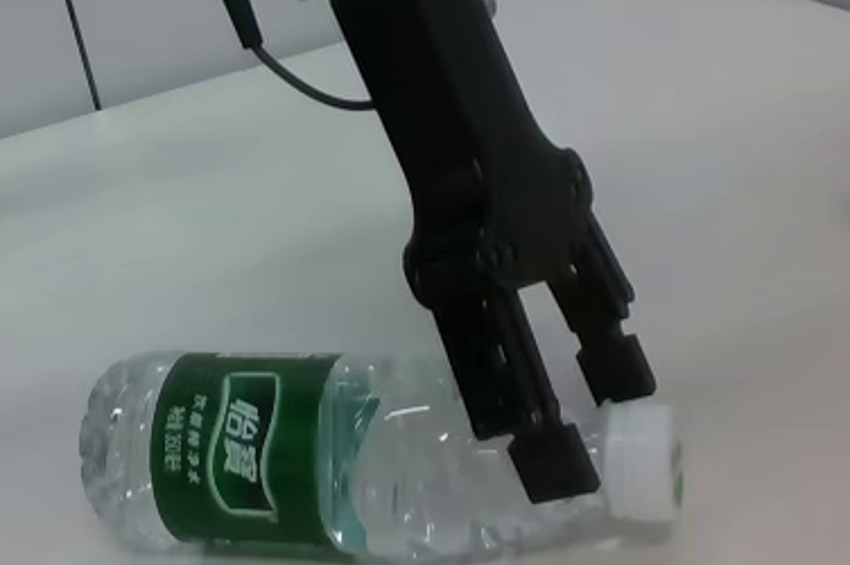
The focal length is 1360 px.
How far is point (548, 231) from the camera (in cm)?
35.6
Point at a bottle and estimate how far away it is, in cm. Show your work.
Location: (349, 457)
Edge pixels: (82, 452), (681, 467)
Size in pixels = sqrt((681 - 82)^2 + (467 - 452)^2) = 599 px
Actual size ≈ 17.8 cm
Distance = focal length * actual size / size in pixels = 1360 * 17.8 / 599 = 40.4 cm
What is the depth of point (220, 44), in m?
0.912
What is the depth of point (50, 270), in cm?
67.5
